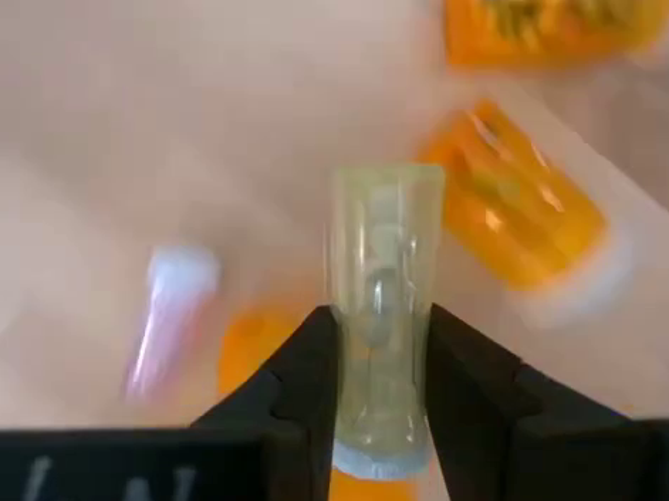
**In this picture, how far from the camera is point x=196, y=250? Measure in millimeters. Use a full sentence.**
Along the camera's viewing axis, point x=196, y=250 is 189mm out.

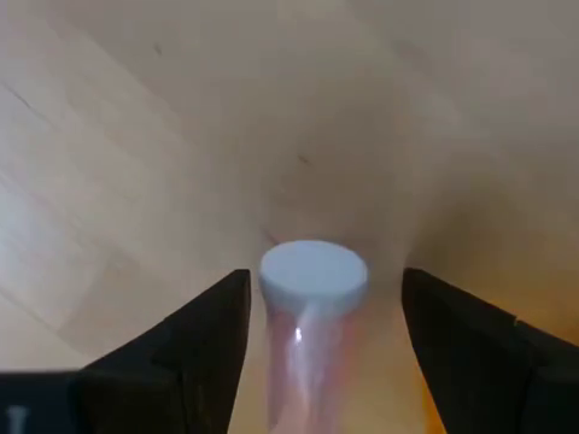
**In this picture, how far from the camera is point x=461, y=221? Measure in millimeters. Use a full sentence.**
Along the camera's viewing axis, point x=461, y=221 is 97mm out.

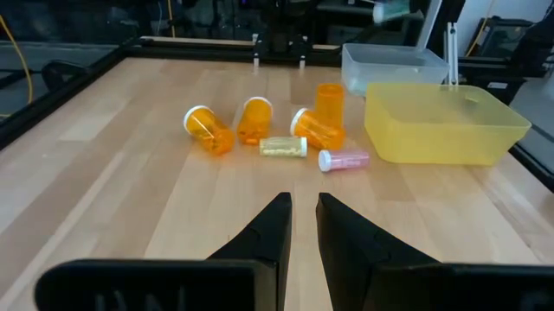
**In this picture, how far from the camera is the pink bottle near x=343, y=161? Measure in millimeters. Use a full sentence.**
Along the camera's viewing axis, the pink bottle near x=343, y=161 is 357mm out.

